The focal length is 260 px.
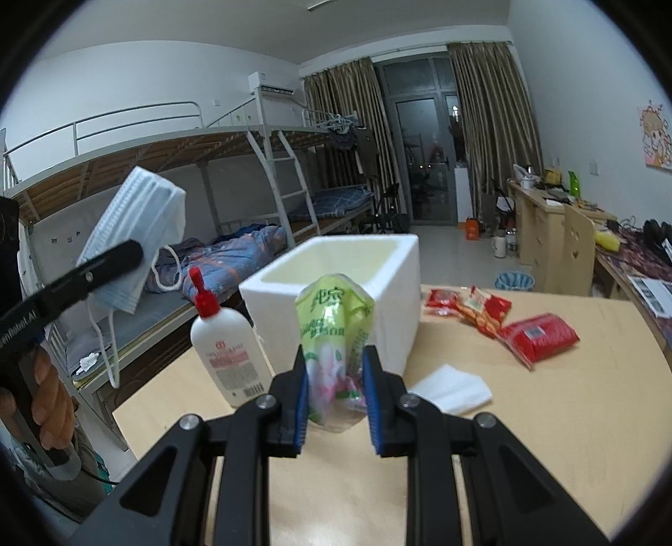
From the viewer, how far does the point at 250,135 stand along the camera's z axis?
1594 mm

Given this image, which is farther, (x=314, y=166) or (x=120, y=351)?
(x=314, y=166)

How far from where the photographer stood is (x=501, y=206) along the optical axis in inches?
92.51

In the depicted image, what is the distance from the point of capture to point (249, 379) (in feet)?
0.989

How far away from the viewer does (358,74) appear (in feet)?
9.262

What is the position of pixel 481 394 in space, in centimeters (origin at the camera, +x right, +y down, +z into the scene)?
(16.7, 12.5, 24.4)

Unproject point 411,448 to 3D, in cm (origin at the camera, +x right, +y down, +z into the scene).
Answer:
(2.2, 4.8, 6.3)

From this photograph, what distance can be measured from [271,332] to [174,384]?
0.861 ft

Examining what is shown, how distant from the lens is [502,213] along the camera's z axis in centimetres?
237.6

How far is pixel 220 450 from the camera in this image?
0.207ft

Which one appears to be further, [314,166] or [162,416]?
[314,166]

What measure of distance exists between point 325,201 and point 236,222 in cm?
142.7

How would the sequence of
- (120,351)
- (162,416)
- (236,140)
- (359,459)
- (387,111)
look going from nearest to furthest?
(359,459) < (162,416) < (120,351) < (236,140) < (387,111)

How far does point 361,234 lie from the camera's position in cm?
351.8

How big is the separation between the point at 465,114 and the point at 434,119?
0.491 m

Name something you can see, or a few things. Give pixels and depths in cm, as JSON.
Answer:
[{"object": "green plastic pack", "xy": [334, 336], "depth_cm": 10.9}]

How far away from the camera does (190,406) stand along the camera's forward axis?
1.064 feet

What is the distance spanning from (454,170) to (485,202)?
862 millimetres
